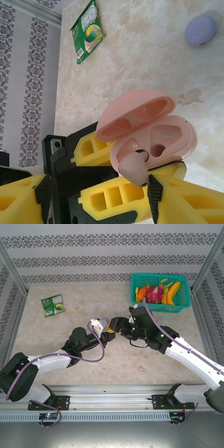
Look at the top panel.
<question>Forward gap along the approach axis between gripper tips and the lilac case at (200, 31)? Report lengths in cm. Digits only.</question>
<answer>26.3</answer>
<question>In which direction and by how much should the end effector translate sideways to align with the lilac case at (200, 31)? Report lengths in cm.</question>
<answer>right 17.1</answer>
